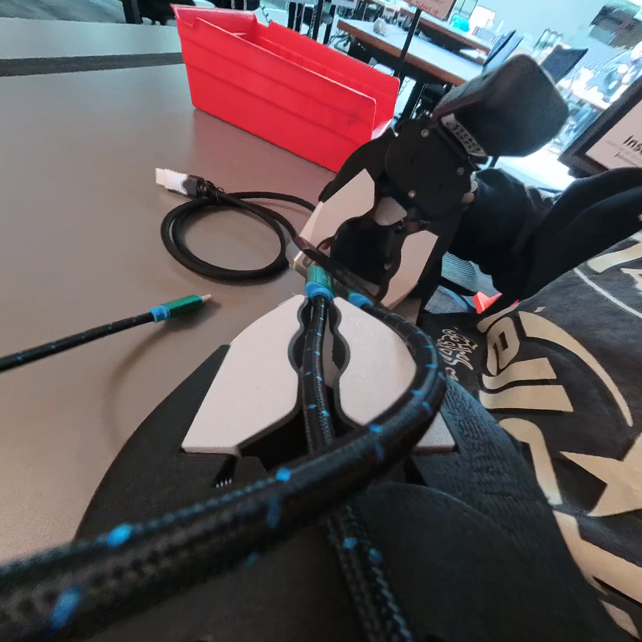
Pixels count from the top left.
* **range to the spare plug at (180, 305):** 7.4 inches
* **the worktop at (87, 174) depth from viewpoint:** 10.4 inches
* **sensor-to-point (626, 375) distance:** 6.0 inches
* **d(the spare plug at (180, 305), the worktop at (87, 174)):** 8.0 inches
* **camera range to point (486, 104):** 5.1 inches
* **closer to viewer point (456, 359) vs point (618, 438):** point (618, 438)
* **point-to-point distance point (570, 16)–point (618, 438):** 262.1 inches
* **depth of point (535, 275):** 12.0 inches
